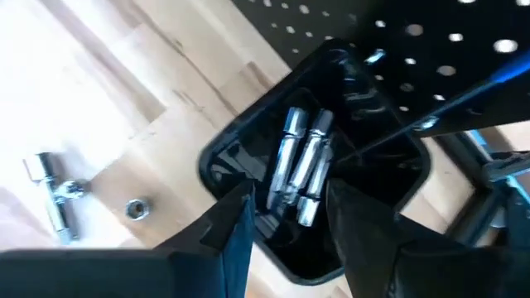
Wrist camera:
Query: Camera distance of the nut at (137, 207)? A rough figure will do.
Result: about 8 inches
